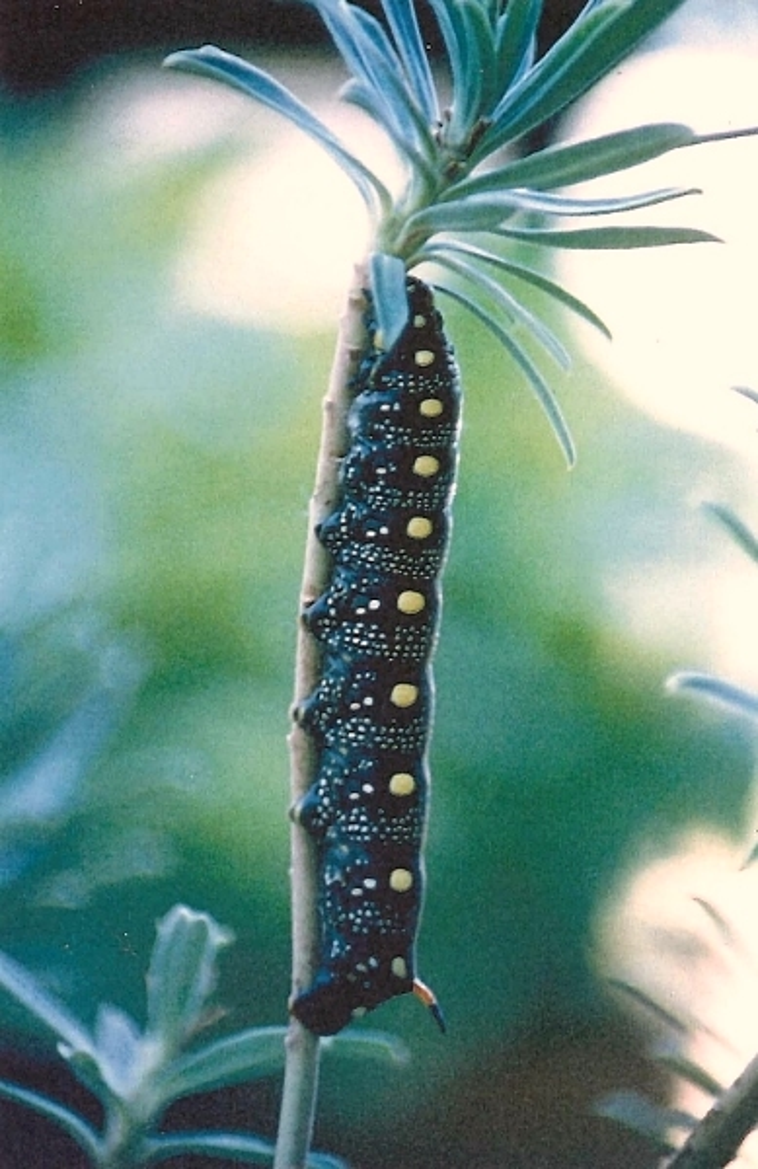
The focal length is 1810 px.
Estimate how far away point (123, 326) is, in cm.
20.1
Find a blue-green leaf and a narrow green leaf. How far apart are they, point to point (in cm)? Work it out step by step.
Blue-green leaf: at (525, 203), depth ≈ 17.8 cm
Narrow green leaf: at (579, 160), depth ≈ 17.9 cm
Gap in the image plane ≈ 0.7 cm
Depth gap = 17.9 − 17.8 = 0.1 cm
Straight-line distance = √(gap in the image plane² + depth gap²) = √(0.7² + 0.1²) = 0.7 cm
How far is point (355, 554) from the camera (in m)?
0.19
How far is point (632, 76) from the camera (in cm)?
19.8
